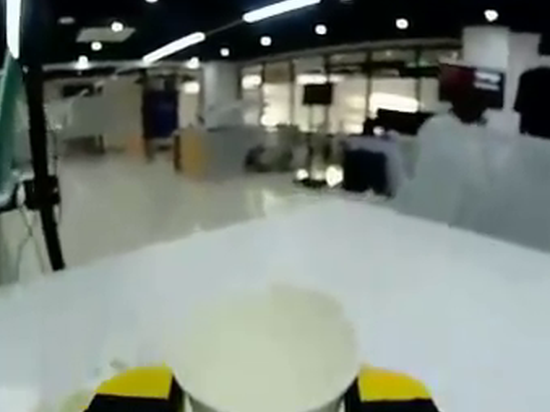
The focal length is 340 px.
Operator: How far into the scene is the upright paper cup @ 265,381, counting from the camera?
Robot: 0.3 feet.
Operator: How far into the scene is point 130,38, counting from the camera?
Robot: 16.0 feet.
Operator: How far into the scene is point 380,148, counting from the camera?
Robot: 13.4 feet.
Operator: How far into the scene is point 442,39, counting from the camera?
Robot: 14.5 feet.
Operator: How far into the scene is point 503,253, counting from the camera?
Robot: 2.1 feet.
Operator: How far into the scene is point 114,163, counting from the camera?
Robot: 17.4 feet.
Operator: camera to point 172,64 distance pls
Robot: 16.6 feet.
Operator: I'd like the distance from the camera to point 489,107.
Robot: 7.5 feet.
